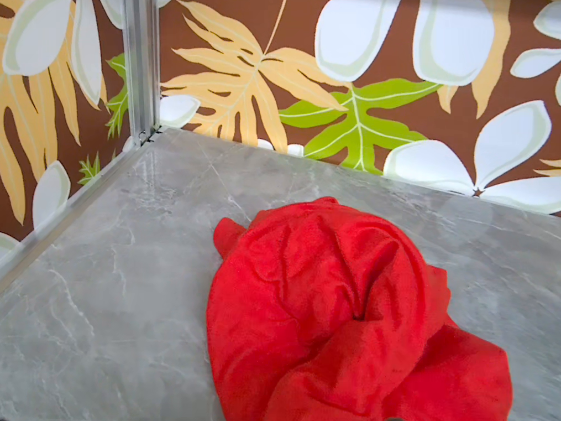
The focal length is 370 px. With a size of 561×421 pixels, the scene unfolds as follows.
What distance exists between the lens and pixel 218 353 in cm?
25.7

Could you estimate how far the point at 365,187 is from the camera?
0.50 m

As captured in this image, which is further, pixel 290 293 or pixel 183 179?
pixel 183 179

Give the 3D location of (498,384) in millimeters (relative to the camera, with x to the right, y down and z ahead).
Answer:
(130, 102, 261)

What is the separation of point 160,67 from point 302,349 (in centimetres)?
45.4

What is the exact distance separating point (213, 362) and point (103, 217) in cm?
20.3

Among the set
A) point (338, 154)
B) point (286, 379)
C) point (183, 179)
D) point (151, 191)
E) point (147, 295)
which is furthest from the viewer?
point (338, 154)

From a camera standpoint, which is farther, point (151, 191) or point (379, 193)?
point (379, 193)

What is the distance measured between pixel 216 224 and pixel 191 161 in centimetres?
12.5

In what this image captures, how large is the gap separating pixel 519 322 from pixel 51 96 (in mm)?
496

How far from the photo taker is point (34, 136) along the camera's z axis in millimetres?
360

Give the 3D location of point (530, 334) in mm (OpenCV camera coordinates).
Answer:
(201, 98, 360)

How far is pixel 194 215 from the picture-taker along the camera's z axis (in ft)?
1.31

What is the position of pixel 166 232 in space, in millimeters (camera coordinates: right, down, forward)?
(-119, 21, 371)

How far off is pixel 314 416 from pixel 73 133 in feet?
1.33

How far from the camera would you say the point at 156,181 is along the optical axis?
434 millimetres

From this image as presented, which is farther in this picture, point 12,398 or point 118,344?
point 118,344

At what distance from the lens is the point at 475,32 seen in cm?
46.8

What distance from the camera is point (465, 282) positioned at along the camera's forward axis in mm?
396

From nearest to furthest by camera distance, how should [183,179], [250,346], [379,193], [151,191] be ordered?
[250,346]
[151,191]
[183,179]
[379,193]

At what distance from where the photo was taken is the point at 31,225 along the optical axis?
1.258ft

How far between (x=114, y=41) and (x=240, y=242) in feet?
1.16

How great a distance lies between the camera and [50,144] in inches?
15.27
